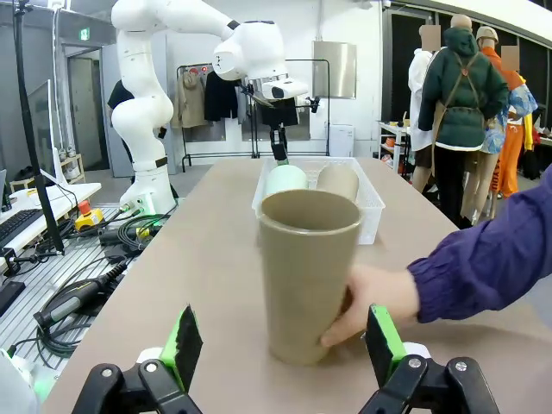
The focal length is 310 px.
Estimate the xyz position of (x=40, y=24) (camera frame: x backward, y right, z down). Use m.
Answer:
(-2.263, -2.636, -2.166)

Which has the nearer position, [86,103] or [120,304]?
[120,304]

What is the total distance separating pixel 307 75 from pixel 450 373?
4260 mm

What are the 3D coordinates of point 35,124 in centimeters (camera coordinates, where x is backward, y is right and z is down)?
(-94.1, -95.7, -37.2)

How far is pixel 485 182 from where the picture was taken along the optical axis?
6.354 ft

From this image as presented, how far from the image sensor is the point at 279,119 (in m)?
0.632

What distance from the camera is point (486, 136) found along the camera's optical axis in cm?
178.6

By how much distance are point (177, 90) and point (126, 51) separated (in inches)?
131.46

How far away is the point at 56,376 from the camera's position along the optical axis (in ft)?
1.285

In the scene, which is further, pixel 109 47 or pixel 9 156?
pixel 109 47

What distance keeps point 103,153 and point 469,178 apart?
208.00 inches

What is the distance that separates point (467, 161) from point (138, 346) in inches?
88.35

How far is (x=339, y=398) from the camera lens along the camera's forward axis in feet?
0.820

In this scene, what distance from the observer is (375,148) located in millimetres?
4243

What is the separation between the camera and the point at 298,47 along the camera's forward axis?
3.714 metres

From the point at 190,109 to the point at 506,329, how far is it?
4.114m

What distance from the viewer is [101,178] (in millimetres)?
4166

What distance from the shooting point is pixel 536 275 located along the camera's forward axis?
0.226m

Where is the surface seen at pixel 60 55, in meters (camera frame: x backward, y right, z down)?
(-2.915, -2.748, -2.071)

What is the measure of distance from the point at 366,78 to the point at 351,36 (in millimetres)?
623

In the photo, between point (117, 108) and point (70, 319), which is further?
point (117, 108)

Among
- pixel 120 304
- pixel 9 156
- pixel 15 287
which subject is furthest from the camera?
pixel 9 156

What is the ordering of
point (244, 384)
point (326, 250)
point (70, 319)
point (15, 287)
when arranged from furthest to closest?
point (15, 287)
point (70, 319)
point (244, 384)
point (326, 250)
